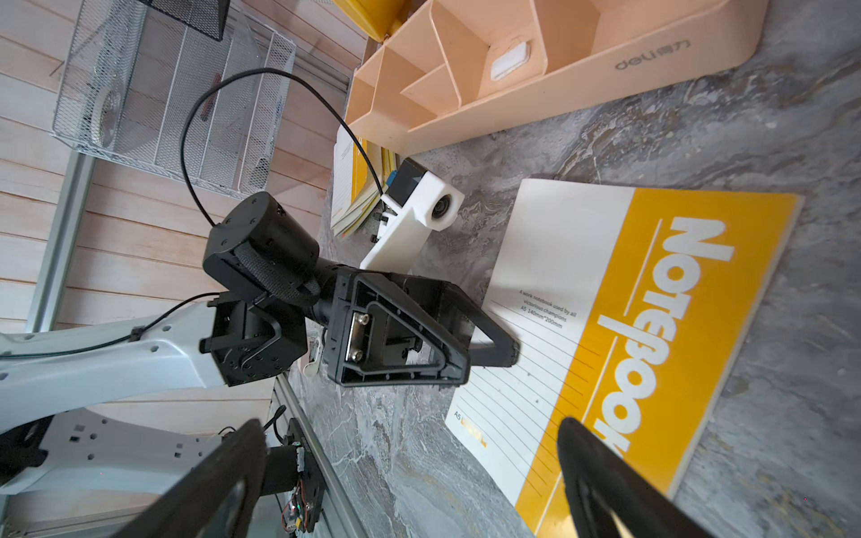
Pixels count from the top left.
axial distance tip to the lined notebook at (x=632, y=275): 3.6 inches
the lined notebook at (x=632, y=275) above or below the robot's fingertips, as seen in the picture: above
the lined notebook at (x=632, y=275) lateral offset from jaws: 4.9 inches to the right
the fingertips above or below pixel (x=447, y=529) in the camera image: above
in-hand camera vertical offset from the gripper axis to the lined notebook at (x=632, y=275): 0.2 inches up
